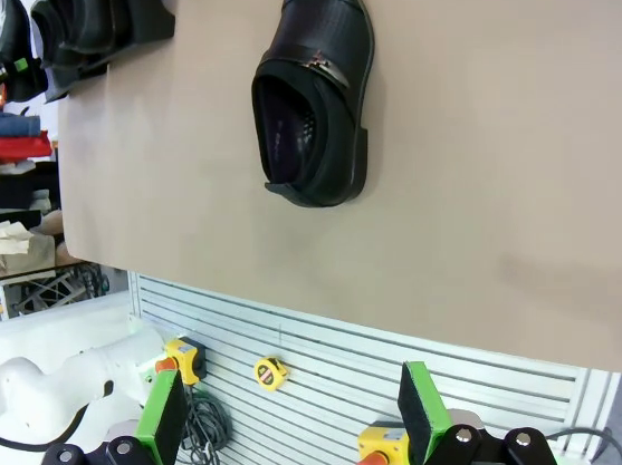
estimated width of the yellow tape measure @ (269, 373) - 5.9 centimetres
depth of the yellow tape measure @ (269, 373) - 70.1 centimetres
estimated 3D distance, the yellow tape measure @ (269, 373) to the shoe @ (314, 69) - 53.3 centimetres
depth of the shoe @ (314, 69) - 31.3 centimetres
